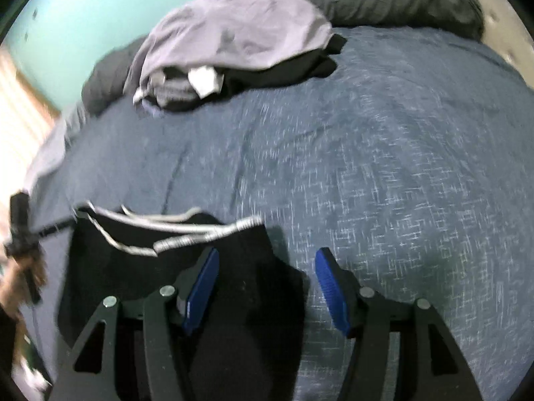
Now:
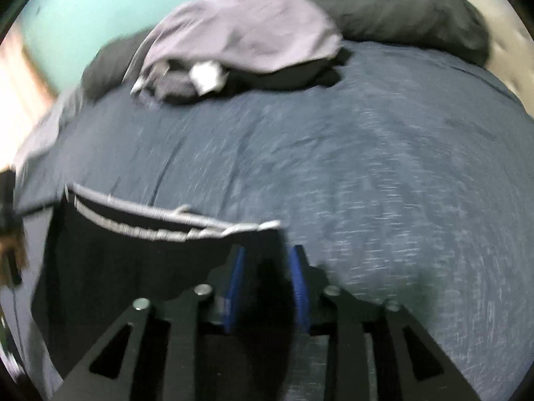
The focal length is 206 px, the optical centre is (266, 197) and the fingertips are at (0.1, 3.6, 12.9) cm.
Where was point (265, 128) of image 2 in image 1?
[266, 125]
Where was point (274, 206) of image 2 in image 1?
[279, 201]
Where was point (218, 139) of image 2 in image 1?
[222, 140]
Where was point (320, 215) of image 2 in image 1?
[322, 206]
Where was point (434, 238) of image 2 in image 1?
[438, 220]
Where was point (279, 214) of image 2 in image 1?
[284, 208]
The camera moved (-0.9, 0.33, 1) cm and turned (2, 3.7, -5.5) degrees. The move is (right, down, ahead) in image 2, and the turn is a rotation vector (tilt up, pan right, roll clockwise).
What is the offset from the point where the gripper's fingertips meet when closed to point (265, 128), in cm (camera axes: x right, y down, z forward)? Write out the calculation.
In image 1: (266, 125)
Lens distortion: small
Corrected for the turn = (266, 125) rotated by (-2, -3.7, 5.5) degrees = (259, 133)
Parallax in x = 259 - 265 = -6 px, too small to triangulate
Depth: about 28.6 cm
Right of the camera: about -0.1 cm
Down from the camera: about -9.9 cm
From the fingertips = (right, down, depth) - fingertips = (-0.1, -9.9, 28.6) - (0.1, 3.6, 12.9) = (-0.2, -13.5, 15.7) cm
Between the fingers? no
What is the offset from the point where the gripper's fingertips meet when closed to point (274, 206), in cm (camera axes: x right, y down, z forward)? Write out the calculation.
In image 1: (279, 201)
Lens distortion: small
Corrected for the turn = (279, 201) rotated by (-2, -3.7, 5.5) degrees = (265, 209)
Parallax in x = 265 - 274 = -9 px, too small to triangulate
Depth: about 20.9 cm
Right of the camera = (x - centre x) * depth / focal length = (274 - 266) * 20.9 / 206 = 0.8 cm
Down from the camera = (y - centre y) * depth / focal length = (206 - 197) * 20.9 / 206 = 0.9 cm
From the fingertips = (right, down, depth) - fingertips = (0.8, 0.9, 20.9) - (0.1, 3.6, 12.9) = (0.7, -2.7, 8.0) cm
Between the fingers? no
